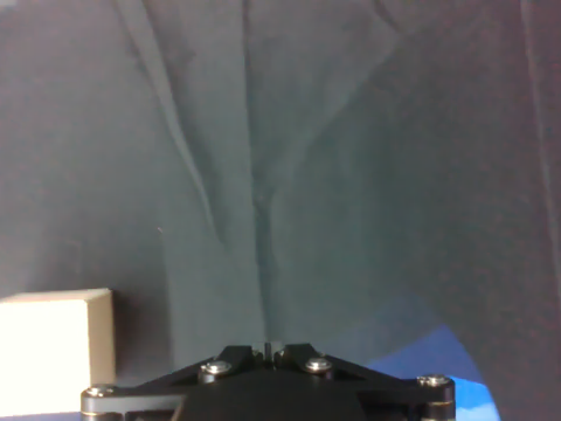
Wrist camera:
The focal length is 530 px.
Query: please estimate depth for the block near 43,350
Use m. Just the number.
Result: 0.305
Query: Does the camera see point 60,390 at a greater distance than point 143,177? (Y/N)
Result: N
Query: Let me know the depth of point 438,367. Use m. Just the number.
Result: 0.375
